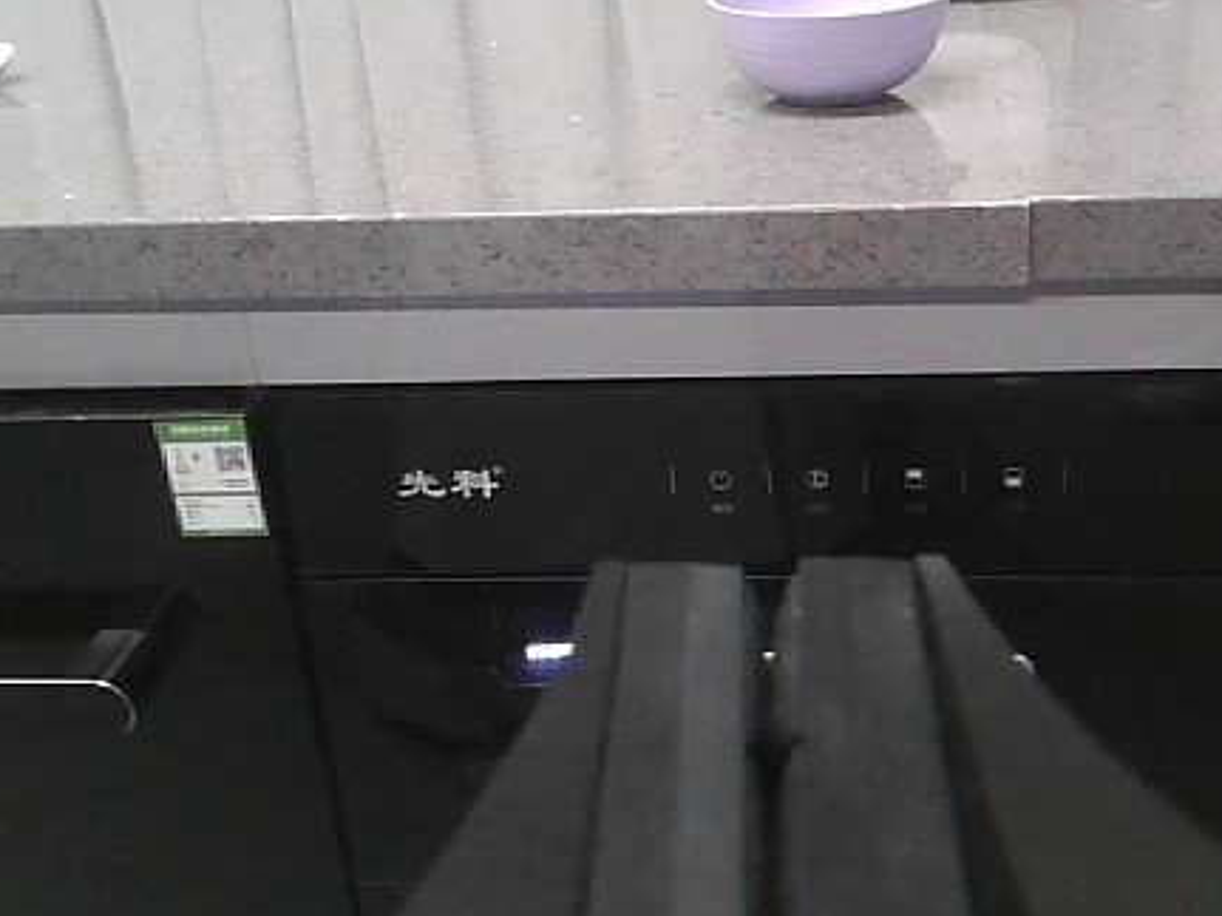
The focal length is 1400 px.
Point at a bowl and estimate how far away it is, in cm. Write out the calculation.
Location: (829, 38)
Opposite edges: (721, 38), (937, 38)
Span in the image = 937 - 721 = 216 px
Physical span ~ 11.6 cm
Depth = focal length * physical span / span in the image = 1400 * 11.6 / 216 = 75.2 cm
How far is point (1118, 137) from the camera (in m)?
0.690
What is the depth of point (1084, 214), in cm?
61.3
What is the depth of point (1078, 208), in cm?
61.2
